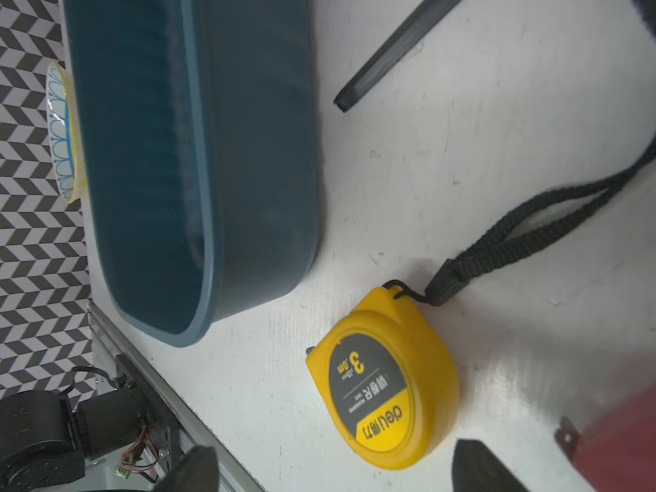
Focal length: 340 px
[INFO] the yellow tape measure width (mm): 50
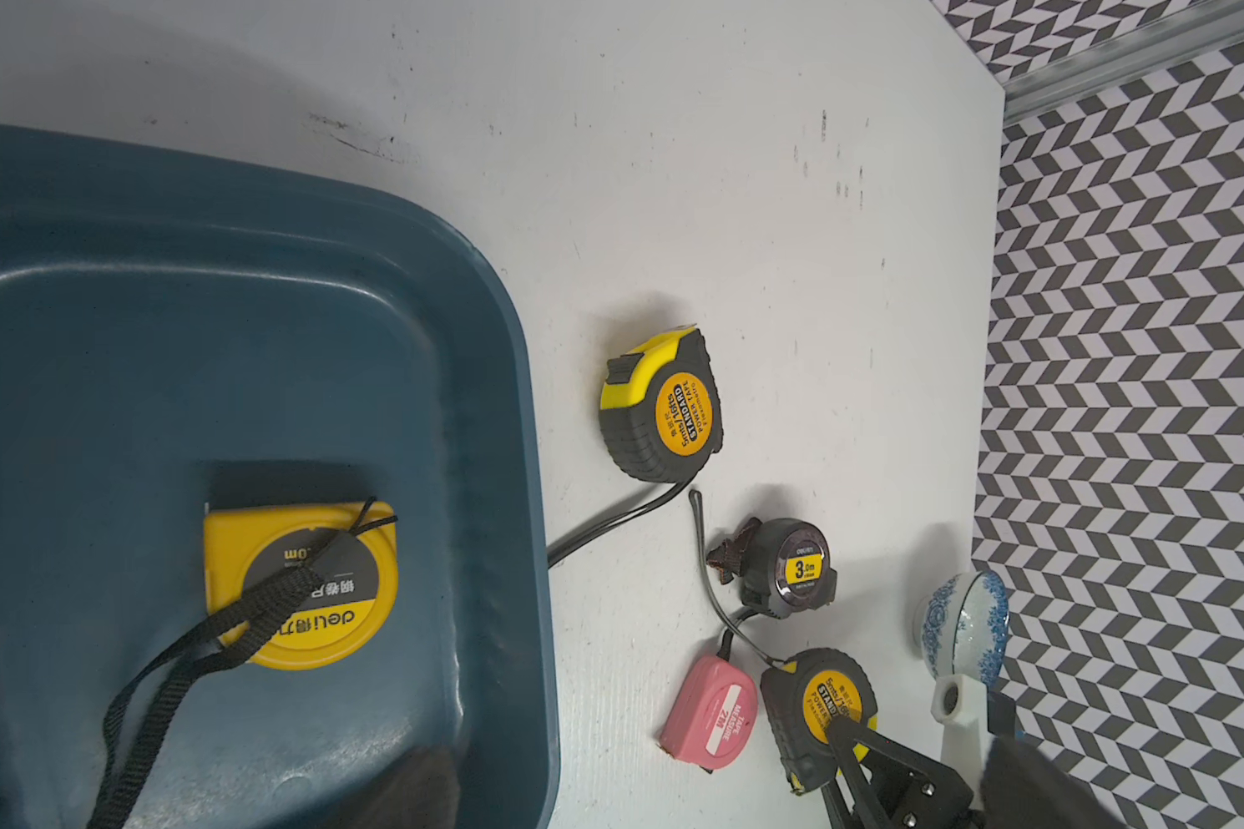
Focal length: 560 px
[INFO] the pink case width (mm): 53
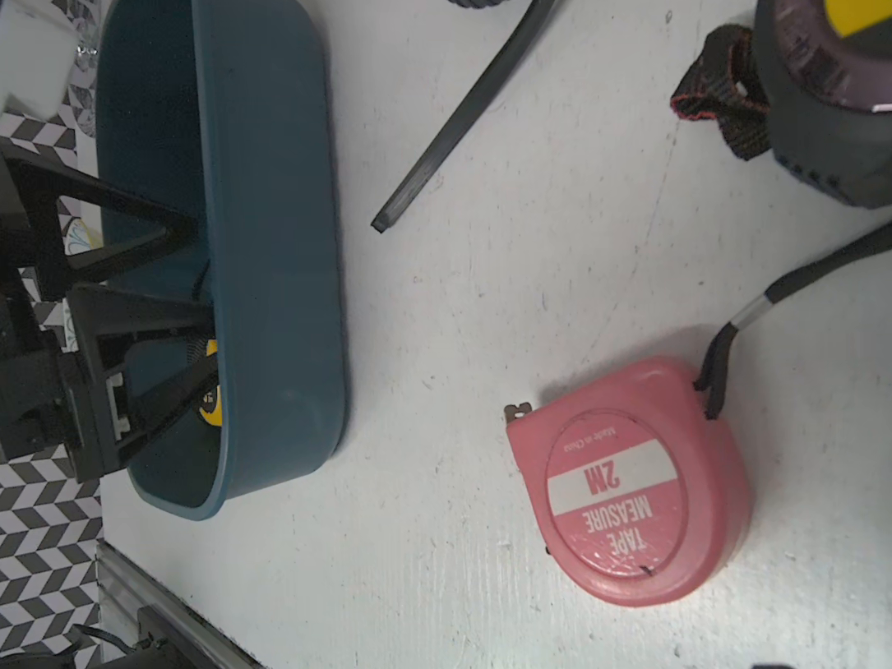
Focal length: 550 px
[INFO] the pink plastic tape measure width (mm): 55
